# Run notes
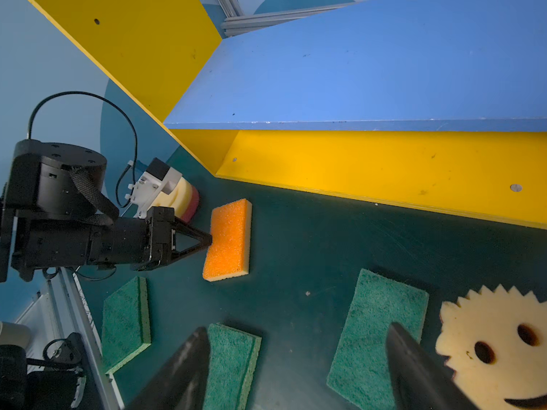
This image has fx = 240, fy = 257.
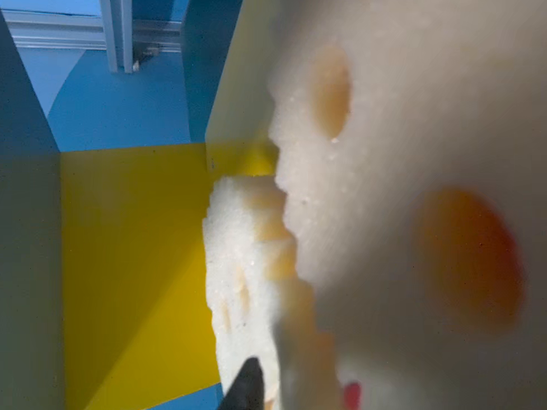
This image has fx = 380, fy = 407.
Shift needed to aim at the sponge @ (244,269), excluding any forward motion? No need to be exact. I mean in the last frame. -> Left by 1 inch, up by 0 inches.
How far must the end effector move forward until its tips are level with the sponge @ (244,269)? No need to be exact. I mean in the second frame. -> 1 inch.
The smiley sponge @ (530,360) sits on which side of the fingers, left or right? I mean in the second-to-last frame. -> Right.
